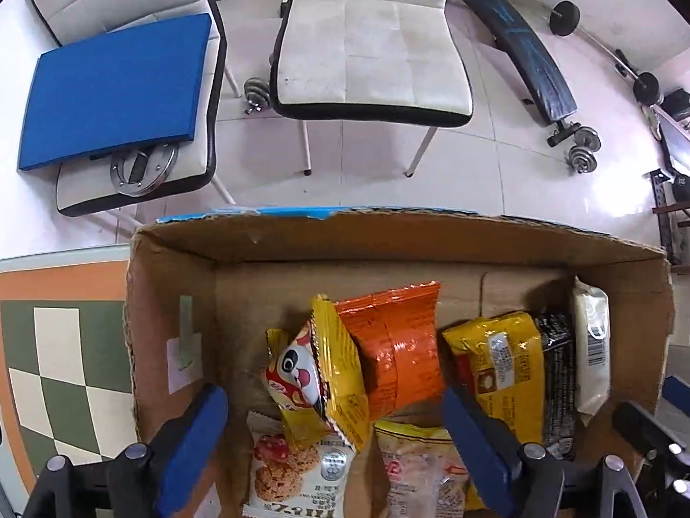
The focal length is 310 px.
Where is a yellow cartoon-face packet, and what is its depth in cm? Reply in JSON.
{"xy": [321, 377], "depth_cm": 14.8}
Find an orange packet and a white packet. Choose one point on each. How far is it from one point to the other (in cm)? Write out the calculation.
Orange packet: pixel (398, 346), depth ≈ 18.5 cm
White packet: pixel (591, 346), depth ≈ 17.1 cm
Offset across the image ≈ 15.3 cm
Depth offset = 18.5 - 17.1 = 1.4 cm
Total distance = √(offset across the image² + depth offset²) = √(15.3² + 1.4²) = 15.4 cm
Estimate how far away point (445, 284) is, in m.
0.222
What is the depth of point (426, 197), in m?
0.994
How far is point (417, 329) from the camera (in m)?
0.191
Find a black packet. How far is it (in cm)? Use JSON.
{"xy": [558, 377], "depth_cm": 18.8}
